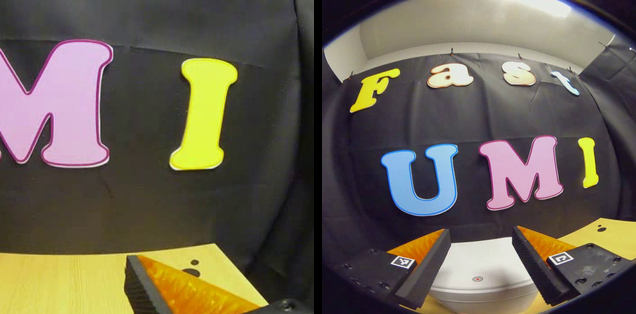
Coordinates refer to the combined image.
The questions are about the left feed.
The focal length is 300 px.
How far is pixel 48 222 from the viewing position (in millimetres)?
677

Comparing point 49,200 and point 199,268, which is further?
point 199,268

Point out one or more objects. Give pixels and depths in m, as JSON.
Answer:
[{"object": "light wooden table", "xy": [62, 313], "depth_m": 0.519}]

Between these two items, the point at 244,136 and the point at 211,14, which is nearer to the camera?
the point at 211,14

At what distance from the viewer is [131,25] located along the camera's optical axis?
57.0cm

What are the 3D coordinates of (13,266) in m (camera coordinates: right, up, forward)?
(-0.355, -0.346, 0.640)

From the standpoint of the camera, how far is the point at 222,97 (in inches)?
28.45

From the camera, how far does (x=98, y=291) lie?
2.041ft

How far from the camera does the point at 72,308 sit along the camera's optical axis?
546mm

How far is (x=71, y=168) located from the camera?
2.094 ft

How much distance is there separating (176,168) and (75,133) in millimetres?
287

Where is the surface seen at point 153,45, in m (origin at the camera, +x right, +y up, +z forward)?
(0.009, 0.283, 0.606)

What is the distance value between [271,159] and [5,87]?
80.8 cm

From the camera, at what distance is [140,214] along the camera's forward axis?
30.11 inches

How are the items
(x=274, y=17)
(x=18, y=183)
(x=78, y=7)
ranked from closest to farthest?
1. (x=78, y=7)
2. (x=18, y=183)
3. (x=274, y=17)

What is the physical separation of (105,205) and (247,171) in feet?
1.471

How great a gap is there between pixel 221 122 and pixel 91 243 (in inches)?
20.10

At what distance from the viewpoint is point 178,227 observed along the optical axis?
0.838 m
